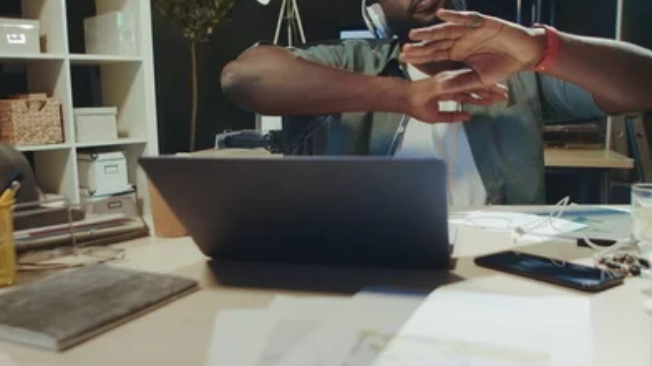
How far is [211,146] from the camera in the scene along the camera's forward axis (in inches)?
172

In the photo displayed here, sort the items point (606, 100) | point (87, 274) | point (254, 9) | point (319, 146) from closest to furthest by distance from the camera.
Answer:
1. point (87, 274)
2. point (606, 100)
3. point (319, 146)
4. point (254, 9)

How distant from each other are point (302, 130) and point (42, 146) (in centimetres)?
152

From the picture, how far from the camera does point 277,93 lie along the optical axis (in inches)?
70.7

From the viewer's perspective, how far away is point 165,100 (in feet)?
13.1

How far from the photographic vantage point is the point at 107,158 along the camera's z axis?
10.5ft

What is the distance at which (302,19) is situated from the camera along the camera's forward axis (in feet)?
15.3

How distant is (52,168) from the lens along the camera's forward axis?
3136 mm

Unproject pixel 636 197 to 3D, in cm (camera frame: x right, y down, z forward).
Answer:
(49, 2, 103)

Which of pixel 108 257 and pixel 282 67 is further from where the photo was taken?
pixel 282 67

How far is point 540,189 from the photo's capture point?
186cm

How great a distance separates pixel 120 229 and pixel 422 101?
2.68 feet

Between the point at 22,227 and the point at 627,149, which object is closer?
the point at 22,227

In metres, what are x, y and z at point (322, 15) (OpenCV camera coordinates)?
(-0.03, -1.21, 4.71)

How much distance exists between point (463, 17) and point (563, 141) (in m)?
2.54

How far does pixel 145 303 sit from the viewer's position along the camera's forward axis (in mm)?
751

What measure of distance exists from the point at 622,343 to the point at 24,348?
1.97 ft

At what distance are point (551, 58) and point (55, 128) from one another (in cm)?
235

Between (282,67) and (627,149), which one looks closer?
(282,67)

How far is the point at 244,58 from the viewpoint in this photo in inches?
73.9

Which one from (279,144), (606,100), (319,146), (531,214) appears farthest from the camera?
(279,144)

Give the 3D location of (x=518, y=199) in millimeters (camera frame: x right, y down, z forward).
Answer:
(533, 46, 1799)

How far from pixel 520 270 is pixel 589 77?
0.83 m
